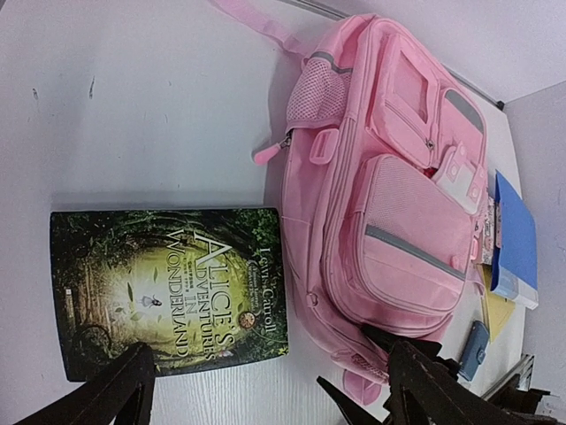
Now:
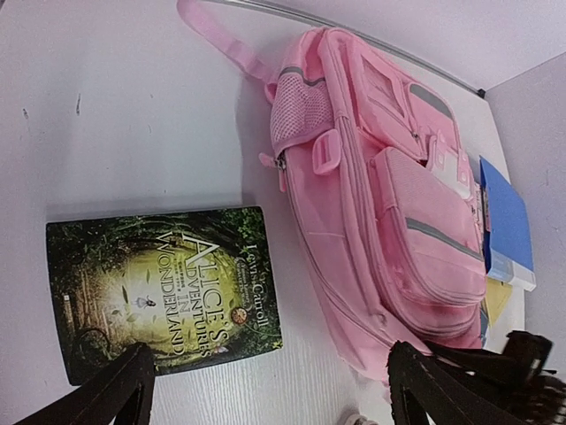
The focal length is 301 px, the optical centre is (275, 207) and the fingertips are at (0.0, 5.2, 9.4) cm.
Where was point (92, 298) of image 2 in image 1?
[95, 294]
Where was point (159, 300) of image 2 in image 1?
[166, 300]
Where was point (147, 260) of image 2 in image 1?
[155, 258]
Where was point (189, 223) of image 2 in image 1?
[202, 221]
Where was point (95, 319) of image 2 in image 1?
[98, 315]
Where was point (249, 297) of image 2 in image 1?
[259, 302]
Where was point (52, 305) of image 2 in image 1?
[53, 298]
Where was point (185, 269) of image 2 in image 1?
[194, 269]
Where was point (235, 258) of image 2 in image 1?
[247, 260]
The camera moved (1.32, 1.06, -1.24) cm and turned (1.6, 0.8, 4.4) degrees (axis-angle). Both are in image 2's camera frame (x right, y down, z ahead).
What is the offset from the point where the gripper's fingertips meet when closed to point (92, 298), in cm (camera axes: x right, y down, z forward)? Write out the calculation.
Match in image 1: (95, 294)
Lens distortion: large, but it mostly cancels out here
With the camera's turn undone = (95, 294) rotated by (-1.6, -0.8, -4.4) degrees = (95, 318)
Parallax in y = 318 - 298 = 20 px
Pixels from centre = 318 - 207 = 111 px
Depth = (focal length * move down - pixels from centre * move ahead) / parallax = (301 * 1.06 - 111 * (-1.24)) / 20 = (319.06 - (-137.64)) / 20 = 456.7 / 20 = 22.8 cm
Right of the camera ≈ -16.4 cm
Down from the camera ≈ 8.3 cm
Offset = (right, down, depth) - fingertips = (-16.4, 8.3, 22.8) - (0.0, 5.2, 9.4) = (-16.4, 3.1, 13.4) cm
Between the fingers? no
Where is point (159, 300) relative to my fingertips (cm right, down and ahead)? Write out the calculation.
Match in image 1: (166, 300)
Lens distortion: large, but it mostly cancels out here
With the camera's turn undone = (166, 300) rotated by (-1.6, -0.8, -4.4) degrees = (168, 318)
Parallax in y = 318 - 300 = 18 px
Pixels from centre = 318 - 207 = 111 px
Depth = (focal length * move down - pixels from centre * move ahead) / parallax = (301 * 1.06 - 111 * (-1.24)) / 18 = (319.06 - (-137.64)) / 18 = 456.7 / 18 = 25.4 cm
Right of the camera ≈ -10.6 cm
Down from the camera ≈ 8.6 cm
Offset = (right, down, depth) - fingertips = (-10.6, 8.6, 25.4) - (0.0, 5.2, 9.4) = (-10.6, 3.4, 16.0) cm
Between the fingers? no
